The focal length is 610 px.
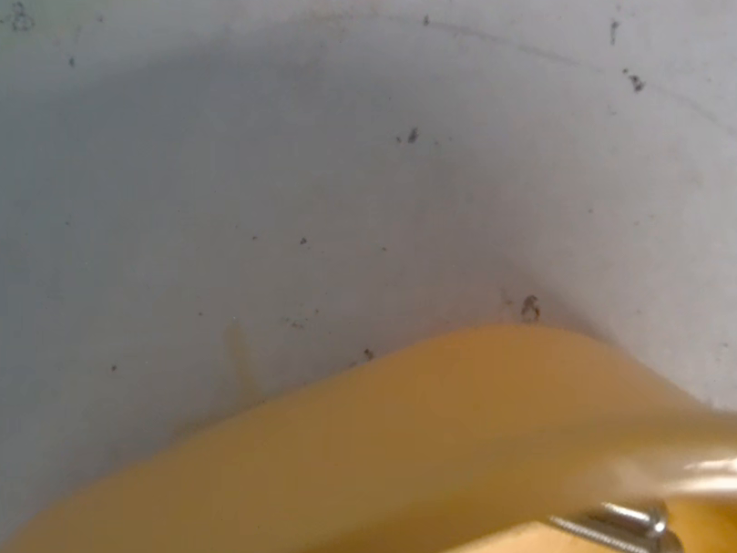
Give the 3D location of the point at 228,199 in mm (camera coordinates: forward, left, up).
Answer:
(108, 25, 13)

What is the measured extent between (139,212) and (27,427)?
45mm

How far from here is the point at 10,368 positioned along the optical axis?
115 mm

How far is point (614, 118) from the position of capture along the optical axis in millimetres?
106

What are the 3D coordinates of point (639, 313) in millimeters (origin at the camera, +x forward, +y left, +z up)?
(116, -51, -6)

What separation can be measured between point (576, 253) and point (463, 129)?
0.03 meters

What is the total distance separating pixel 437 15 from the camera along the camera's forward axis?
10.1 centimetres

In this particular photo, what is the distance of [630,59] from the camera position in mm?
104

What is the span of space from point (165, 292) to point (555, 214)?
0.07m

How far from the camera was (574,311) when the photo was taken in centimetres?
11.5

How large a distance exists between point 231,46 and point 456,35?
38 mm

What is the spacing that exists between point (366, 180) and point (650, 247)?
54mm

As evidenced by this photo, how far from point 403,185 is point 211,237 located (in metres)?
0.04

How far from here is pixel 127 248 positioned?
4.32 inches

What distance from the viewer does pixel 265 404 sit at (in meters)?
0.11

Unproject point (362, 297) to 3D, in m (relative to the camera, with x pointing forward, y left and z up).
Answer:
(0.113, 0.001, -0.004)

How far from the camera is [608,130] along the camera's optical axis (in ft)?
0.35

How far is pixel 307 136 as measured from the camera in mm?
105
